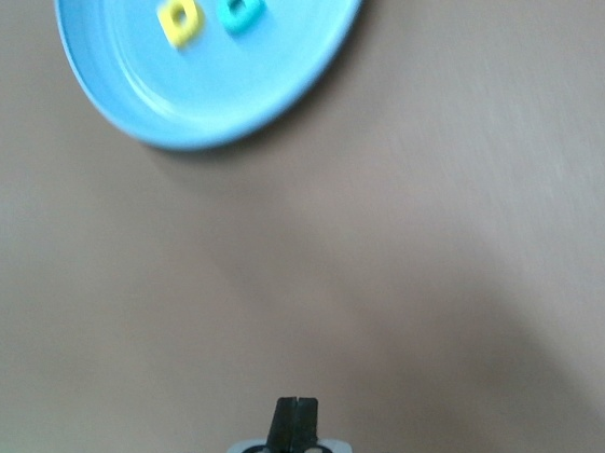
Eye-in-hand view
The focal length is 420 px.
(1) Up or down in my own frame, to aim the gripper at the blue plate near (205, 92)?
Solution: In the gripper's frame, the vertical direction toward the blue plate near (205, 92) is up.
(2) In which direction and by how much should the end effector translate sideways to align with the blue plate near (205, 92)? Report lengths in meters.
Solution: Roughly 0.056 m to the left for the blue plate near (205, 92).
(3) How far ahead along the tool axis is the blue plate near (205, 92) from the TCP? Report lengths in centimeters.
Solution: Approximately 8.4 cm.
